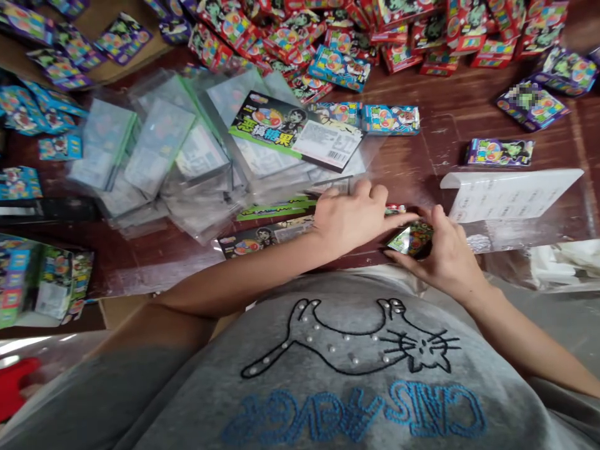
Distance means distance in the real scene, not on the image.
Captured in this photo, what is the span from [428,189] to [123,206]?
0.52 meters

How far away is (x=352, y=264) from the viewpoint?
12.70 inches

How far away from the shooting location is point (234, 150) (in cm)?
32.7

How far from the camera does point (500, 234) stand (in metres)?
0.26

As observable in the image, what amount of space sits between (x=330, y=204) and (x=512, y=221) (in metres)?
0.28

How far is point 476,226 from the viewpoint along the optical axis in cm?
27.0

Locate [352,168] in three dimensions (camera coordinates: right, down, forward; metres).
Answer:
(0.080, -0.110, 0.292)

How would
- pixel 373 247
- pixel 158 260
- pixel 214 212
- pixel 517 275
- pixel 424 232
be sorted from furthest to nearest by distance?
pixel 517 275, pixel 158 260, pixel 214 212, pixel 373 247, pixel 424 232

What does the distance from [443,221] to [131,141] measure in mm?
509

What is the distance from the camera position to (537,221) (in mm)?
244

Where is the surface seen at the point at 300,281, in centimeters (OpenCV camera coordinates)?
(0.4, 12.0, 32.4)

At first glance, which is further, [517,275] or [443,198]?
[517,275]

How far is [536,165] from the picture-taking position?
0.24 m

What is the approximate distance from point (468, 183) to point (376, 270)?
223 mm

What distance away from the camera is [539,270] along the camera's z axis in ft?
1.54

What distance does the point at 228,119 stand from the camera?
0.32 meters

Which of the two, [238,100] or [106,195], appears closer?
[238,100]

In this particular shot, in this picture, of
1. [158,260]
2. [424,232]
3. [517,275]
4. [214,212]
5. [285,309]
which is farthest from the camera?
[517,275]

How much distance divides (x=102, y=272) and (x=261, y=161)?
42.9 cm

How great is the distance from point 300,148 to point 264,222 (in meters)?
0.17

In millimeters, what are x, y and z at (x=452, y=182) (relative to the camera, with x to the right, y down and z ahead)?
(206, -77, 242)

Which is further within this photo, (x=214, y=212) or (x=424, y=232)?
(x=214, y=212)

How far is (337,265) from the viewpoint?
0.33 m
